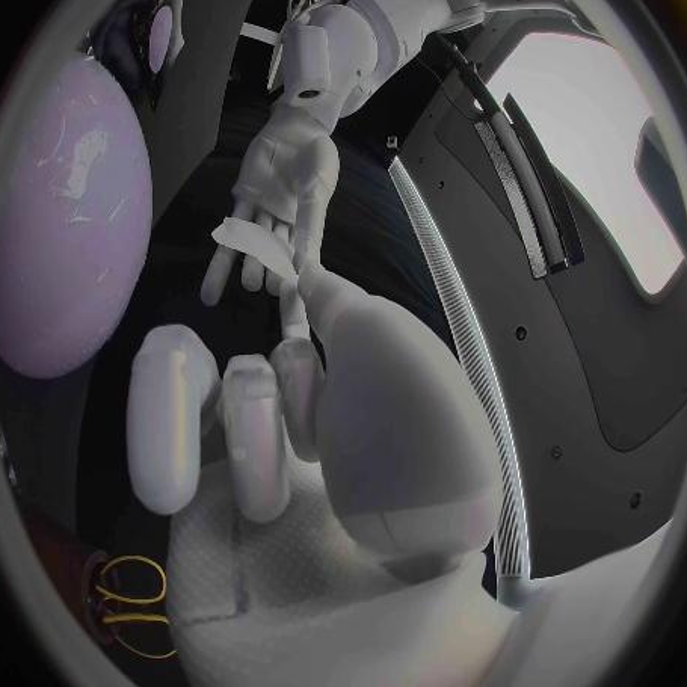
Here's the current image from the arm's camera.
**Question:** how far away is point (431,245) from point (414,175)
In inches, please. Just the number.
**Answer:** 34.8

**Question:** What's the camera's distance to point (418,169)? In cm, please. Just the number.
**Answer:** 192.5

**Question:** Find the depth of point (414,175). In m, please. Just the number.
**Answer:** 1.988

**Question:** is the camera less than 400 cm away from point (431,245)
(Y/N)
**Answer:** Y

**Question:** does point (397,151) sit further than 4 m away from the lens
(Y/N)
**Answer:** N

